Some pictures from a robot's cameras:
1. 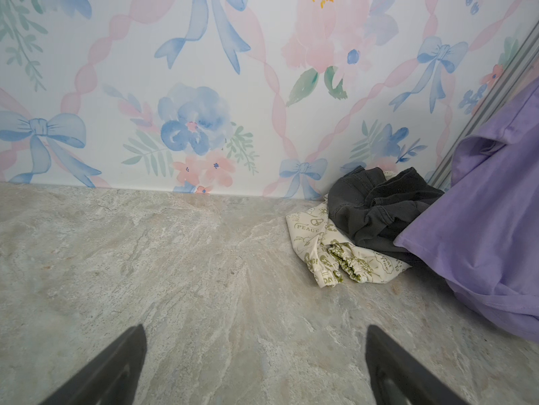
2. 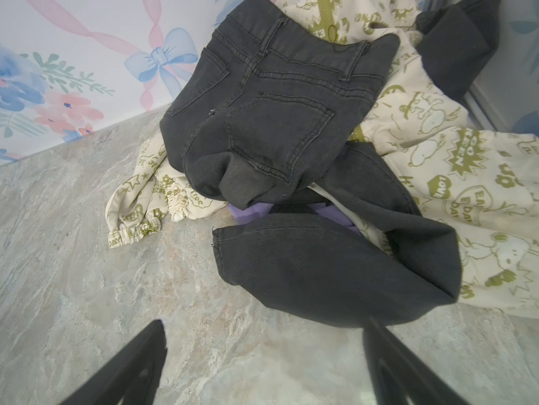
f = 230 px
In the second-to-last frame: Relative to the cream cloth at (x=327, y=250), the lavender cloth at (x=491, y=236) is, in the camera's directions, 20.3 centimeters to the right, 4.0 centimeters up and 11.8 centimeters back.
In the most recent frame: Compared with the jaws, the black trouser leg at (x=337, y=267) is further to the right in the image.
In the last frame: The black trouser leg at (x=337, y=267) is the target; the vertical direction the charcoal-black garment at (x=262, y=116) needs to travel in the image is down.
